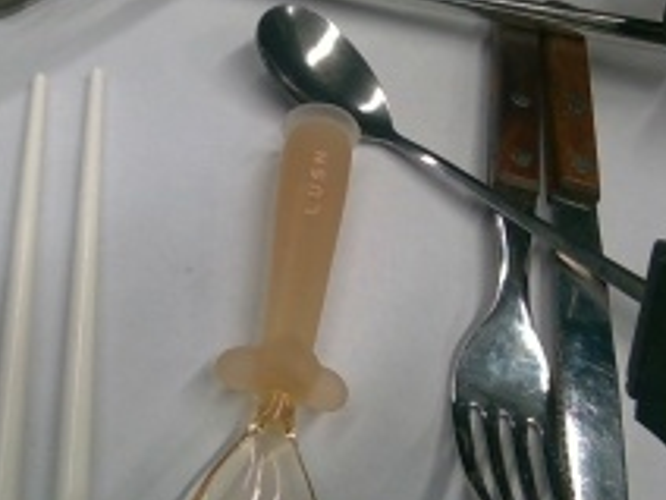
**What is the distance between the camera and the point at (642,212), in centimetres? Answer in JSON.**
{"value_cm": 21}

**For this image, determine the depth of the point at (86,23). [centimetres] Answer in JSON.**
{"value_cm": 21}

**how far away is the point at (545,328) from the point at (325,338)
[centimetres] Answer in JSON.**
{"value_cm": 5}

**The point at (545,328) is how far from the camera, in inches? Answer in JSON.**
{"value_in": 7}

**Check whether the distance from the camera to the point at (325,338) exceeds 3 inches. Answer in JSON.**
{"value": true}

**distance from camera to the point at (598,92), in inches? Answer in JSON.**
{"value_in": 10}

